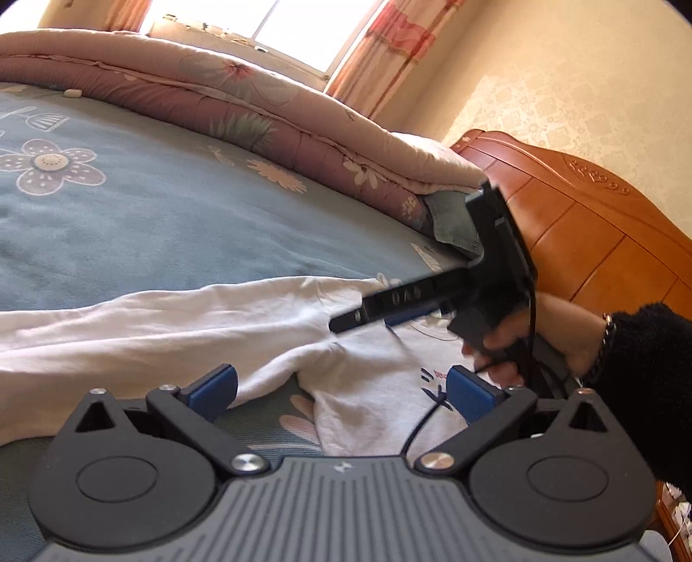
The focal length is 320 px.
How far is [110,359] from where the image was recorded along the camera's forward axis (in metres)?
0.135

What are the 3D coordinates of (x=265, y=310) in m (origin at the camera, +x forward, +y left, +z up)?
(0.278, 0.067, -0.016)

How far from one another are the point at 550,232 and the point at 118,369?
1278 mm

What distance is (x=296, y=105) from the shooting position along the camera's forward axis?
2.352 feet

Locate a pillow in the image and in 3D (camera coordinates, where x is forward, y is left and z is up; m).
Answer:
(450, 221), at (0.913, -0.323, 0.212)

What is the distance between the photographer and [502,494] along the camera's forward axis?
0.152 ft

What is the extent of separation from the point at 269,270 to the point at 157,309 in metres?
0.152

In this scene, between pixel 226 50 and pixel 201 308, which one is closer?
pixel 201 308

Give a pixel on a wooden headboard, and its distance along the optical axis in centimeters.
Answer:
(584, 225), 91.4 centimeters

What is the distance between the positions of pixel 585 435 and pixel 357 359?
0.783ft

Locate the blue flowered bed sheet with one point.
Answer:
(130, 225)

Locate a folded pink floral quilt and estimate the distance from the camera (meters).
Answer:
[260,113], 0.705 meters

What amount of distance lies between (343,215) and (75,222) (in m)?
0.537

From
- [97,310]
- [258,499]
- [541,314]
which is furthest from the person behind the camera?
[541,314]

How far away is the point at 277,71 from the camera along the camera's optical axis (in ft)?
6.149

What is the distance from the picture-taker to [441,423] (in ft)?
0.901

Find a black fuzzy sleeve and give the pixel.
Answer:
[640,389]

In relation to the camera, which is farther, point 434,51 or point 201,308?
point 434,51

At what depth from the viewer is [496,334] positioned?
23.6cm

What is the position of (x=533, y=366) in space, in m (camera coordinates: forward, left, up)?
(0.219, -0.152, -0.059)

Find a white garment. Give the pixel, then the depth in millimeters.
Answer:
[182,320], 208 millimeters

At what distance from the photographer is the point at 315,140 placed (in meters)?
0.792

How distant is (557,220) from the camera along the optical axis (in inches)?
39.62
